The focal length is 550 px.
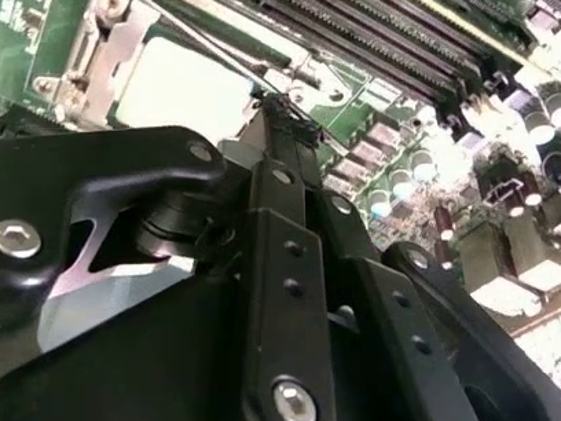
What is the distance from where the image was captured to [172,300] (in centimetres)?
7.9

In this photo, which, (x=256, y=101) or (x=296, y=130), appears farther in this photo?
(x=256, y=101)

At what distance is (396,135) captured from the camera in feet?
0.65

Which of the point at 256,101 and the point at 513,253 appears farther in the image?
the point at 513,253

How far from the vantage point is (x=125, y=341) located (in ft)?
0.23

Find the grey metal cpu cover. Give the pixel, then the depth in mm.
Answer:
(91,52), 179 mm

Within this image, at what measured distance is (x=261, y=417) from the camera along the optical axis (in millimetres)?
60

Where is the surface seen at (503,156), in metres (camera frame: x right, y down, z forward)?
(0.083, -0.021, 0.210)

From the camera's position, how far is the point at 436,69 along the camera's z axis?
178mm

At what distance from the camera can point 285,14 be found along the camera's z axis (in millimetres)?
168

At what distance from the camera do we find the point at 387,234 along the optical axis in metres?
0.25

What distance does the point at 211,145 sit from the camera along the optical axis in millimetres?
117

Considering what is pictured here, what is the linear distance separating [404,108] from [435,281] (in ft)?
0.32

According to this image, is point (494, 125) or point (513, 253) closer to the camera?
point (494, 125)

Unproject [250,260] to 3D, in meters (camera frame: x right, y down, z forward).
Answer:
(-0.005, 0.008, 0.087)

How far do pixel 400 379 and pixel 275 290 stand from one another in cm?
2.1

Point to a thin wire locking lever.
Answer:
(212,37)

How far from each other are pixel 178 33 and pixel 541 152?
0.453 feet

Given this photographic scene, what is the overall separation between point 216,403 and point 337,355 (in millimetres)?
24
